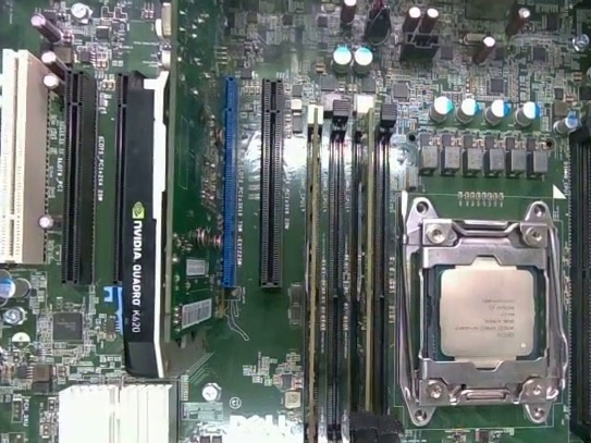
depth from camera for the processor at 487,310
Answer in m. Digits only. 0.191
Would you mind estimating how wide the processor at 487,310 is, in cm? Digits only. 4.4
